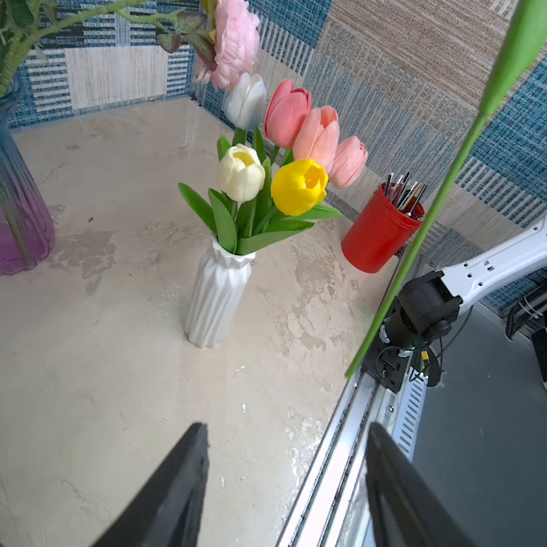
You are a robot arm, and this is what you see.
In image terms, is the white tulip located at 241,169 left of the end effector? Yes.
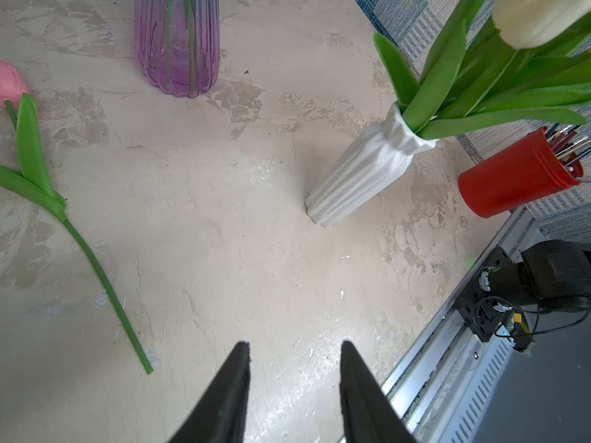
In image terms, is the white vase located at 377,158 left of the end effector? No.
